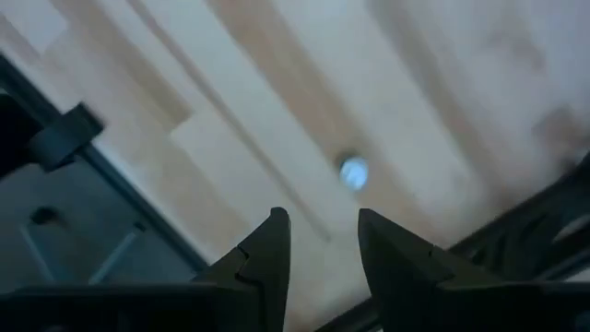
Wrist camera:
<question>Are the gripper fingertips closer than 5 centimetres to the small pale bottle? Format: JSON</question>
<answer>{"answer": false}</answer>
